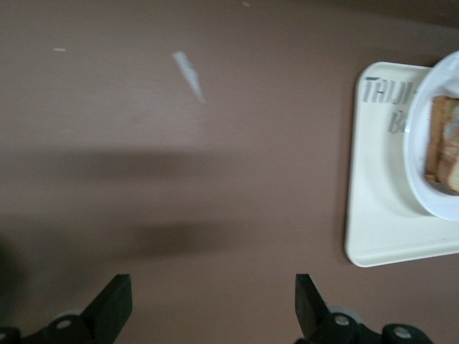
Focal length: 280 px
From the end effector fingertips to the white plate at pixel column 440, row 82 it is 40.0 centimetres.
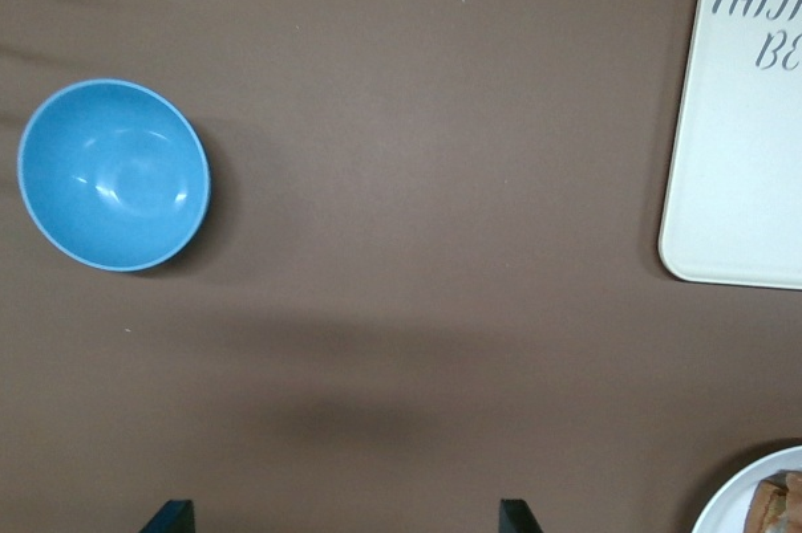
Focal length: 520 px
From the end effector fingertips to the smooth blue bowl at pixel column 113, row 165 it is 35.7 centimetres.
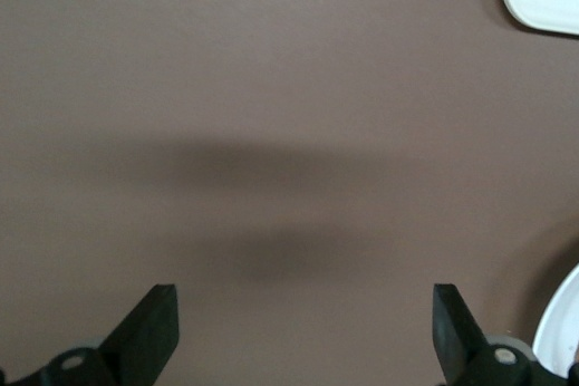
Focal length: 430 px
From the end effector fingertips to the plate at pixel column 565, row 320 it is 29.7 centimetres.
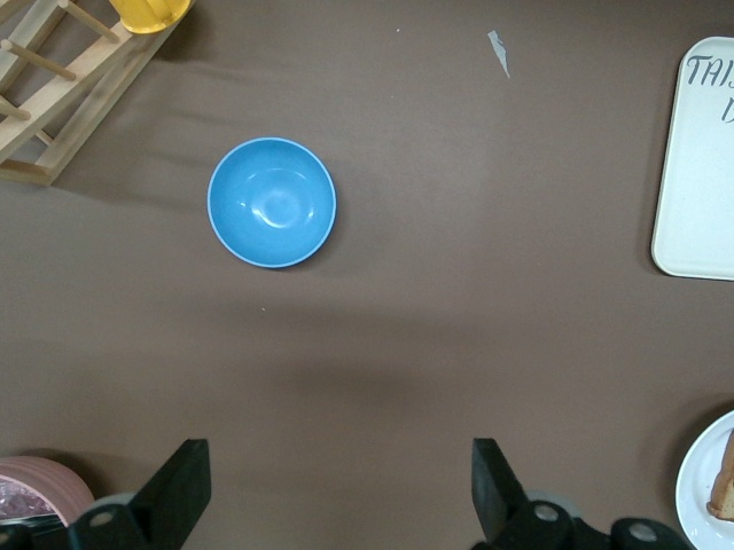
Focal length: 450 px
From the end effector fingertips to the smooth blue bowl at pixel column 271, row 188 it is 38.3 centimetres.
